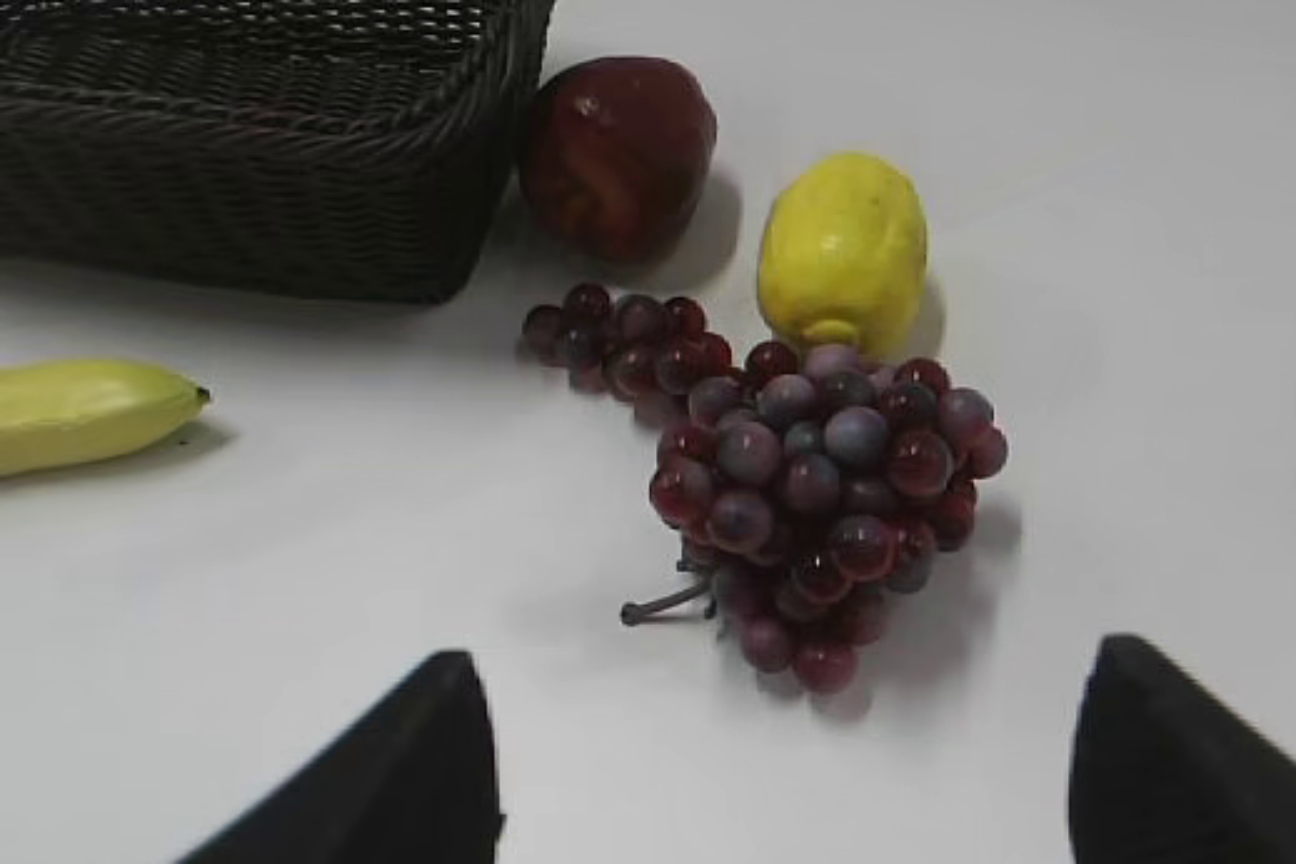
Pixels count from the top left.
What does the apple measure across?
66mm
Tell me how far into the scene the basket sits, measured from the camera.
385mm
